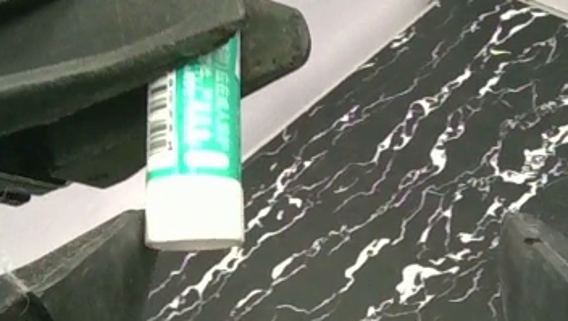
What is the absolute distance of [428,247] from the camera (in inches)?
24.71

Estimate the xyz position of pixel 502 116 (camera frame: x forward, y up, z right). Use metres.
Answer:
(0.697, 0.045, 0.225)

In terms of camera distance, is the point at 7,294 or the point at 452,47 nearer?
the point at 7,294

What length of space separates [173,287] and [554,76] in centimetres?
44.4

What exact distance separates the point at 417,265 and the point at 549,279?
524 millimetres

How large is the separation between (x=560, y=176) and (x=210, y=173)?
0.555 metres

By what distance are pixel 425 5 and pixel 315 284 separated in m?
0.405

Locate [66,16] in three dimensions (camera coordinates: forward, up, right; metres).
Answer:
(0.151, 0.030, -0.045)

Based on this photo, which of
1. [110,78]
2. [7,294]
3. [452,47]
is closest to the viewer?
[7,294]

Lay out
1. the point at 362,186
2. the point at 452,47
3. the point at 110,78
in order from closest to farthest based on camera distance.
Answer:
the point at 110,78
the point at 362,186
the point at 452,47

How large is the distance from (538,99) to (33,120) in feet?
2.060

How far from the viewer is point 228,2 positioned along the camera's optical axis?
0.137 meters

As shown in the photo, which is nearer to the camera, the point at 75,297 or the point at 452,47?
the point at 75,297

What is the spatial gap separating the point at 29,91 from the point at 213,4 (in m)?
0.040

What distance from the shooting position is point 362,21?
33.66 inches

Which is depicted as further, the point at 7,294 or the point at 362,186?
the point at 362,186

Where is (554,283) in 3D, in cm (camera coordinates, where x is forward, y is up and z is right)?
(10.5, -1.9, 4.2)

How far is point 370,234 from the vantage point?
2.166 ft

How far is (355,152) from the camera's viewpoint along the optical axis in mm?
736

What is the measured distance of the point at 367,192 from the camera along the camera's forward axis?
0.695 m

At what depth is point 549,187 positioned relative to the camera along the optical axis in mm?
621

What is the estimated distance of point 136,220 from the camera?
14.3 centimetres

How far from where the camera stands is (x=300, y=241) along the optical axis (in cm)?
68.5
